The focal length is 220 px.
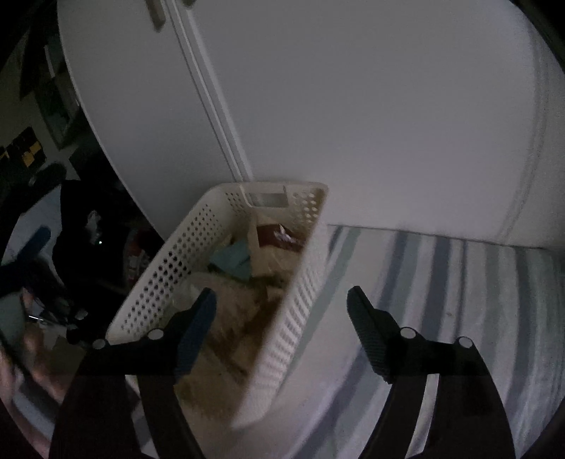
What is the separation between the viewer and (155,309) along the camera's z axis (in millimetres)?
249

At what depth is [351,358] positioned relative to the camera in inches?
8.07

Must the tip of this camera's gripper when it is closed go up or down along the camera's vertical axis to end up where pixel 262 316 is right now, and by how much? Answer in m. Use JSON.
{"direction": "down", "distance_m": 0.044}

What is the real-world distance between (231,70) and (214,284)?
26.7cm

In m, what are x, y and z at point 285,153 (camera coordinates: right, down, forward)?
(0.003, -0.114, 0.300)

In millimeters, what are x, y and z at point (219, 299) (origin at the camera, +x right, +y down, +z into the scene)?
(-63, 66, 200)

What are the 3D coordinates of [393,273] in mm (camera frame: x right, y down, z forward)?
(148, 55, 262)

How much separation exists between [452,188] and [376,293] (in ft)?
0.60

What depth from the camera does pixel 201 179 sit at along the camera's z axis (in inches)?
15.90

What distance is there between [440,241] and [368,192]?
5.46 inches

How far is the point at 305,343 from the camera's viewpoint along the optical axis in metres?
0.23

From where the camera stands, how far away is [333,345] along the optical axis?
0.729ft

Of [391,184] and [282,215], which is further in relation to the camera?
[282,215]

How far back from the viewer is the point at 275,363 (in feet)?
0.58

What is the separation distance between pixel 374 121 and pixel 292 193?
147 mm

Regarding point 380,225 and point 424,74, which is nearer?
point 424,74

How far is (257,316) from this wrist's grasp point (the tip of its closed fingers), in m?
0.09

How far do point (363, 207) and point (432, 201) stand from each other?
0.357ft

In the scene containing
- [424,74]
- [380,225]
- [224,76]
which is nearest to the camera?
[424,74]

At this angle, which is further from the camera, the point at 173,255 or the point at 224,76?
the point at 173,255

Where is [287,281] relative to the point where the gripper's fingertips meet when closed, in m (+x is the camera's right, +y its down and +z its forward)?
(0.003, 0.014, 0.091)

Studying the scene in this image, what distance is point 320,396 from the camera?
0.599ft

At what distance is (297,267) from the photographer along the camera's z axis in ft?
0.61

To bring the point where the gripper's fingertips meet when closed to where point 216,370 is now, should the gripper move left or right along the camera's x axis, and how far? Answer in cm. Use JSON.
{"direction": "left", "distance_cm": 6.1}

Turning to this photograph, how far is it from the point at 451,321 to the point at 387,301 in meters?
0.09

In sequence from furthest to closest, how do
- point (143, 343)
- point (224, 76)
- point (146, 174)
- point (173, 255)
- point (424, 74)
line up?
1. point (146, 174)
2. point (173, 255)
3. point (224, 76)
4. point (424, 74)
5. point (143, 343)

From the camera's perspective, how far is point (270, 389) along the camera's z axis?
178 millimetres
